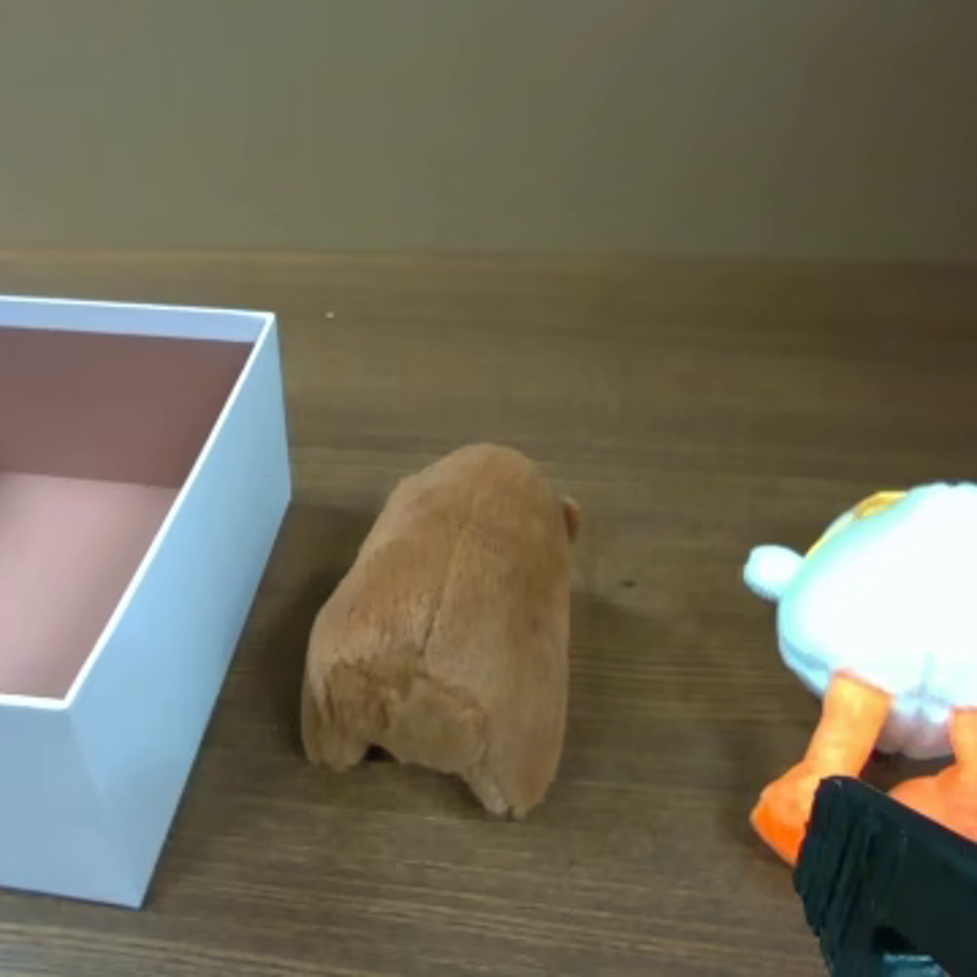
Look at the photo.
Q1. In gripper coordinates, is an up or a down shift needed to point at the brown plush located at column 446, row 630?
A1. Down.

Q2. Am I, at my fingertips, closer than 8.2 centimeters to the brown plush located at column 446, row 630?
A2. No.

